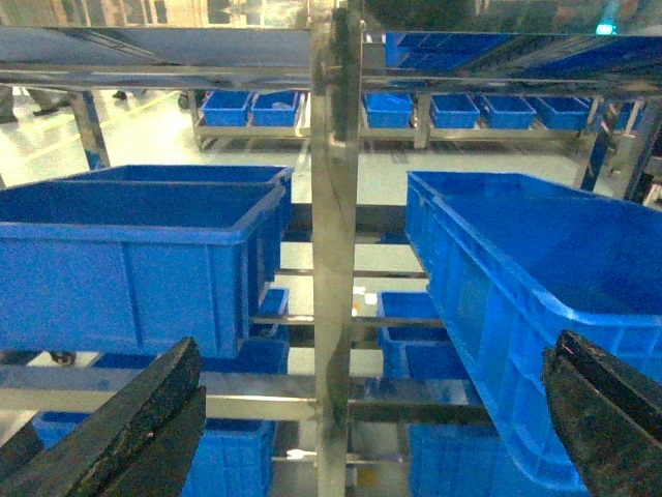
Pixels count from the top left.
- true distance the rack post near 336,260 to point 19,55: 50.8 cm
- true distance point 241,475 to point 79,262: 51.1 cm
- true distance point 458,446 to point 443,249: 35.4 cm
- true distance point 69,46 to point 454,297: 53.8 cm
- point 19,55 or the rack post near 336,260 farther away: point 19,55
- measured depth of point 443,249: 64.1 cm
